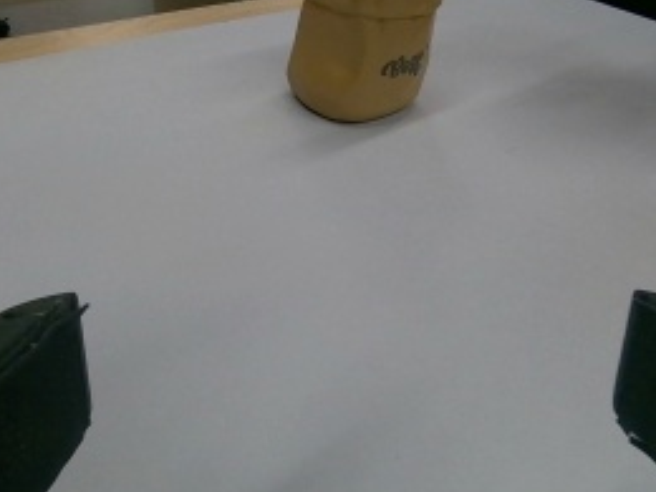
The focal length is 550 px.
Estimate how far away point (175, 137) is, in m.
0.298
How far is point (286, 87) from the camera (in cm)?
35.5
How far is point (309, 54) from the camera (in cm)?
30.8
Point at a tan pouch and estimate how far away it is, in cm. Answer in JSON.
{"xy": [362, 46], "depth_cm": 29.2}
